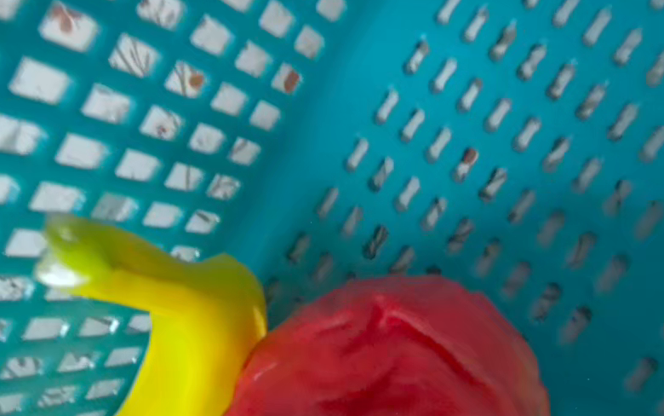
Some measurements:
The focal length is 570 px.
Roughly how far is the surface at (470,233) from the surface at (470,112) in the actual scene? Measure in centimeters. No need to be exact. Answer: 3 centimeters
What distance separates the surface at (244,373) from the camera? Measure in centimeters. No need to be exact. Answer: 12 centimeters
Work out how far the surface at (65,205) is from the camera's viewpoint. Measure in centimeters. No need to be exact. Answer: 12 centimeters
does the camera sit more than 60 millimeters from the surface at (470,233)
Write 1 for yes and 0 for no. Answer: 1
